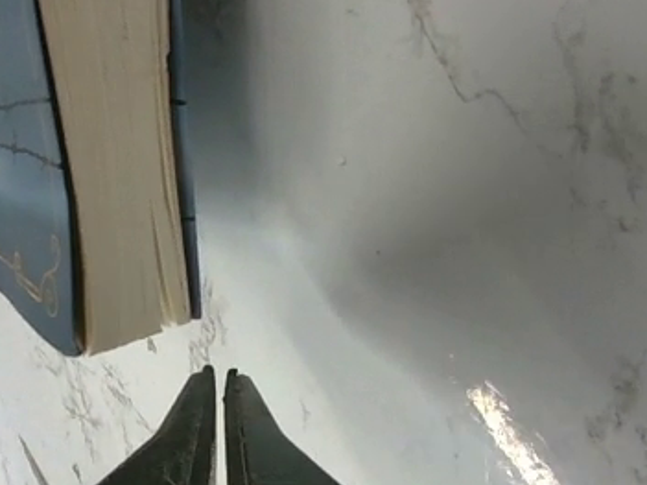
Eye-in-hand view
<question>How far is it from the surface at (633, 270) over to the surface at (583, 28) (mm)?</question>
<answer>37 millimeters</answer>
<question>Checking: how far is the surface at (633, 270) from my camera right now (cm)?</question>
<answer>11.5 centimeters</answer>
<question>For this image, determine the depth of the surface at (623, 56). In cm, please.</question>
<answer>10.9 centimeters</answer>
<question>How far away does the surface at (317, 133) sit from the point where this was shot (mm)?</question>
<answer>154 millimeters</answer>
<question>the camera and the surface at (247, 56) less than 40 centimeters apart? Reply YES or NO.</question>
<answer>YES</answer>
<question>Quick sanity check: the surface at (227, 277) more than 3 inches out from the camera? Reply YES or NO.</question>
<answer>YES</answer>
